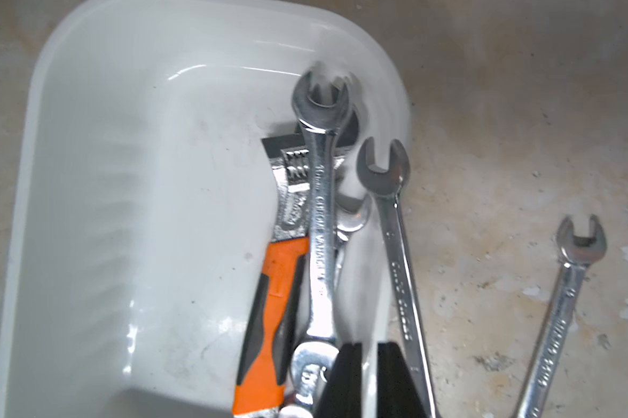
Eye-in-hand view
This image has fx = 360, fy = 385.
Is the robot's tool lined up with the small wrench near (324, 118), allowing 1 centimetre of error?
no
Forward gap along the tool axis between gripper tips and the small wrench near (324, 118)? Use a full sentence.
Only counting the approach direction, the small wrench near (324, 118) is forward of the fingertip plane by 12.1 centimetres.
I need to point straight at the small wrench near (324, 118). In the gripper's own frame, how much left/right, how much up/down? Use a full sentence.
The alignment correction needed for the small wrench near (324, 118) in the end effector's frame is 1.5 centimetres to the left and 2.1 centimetres up.
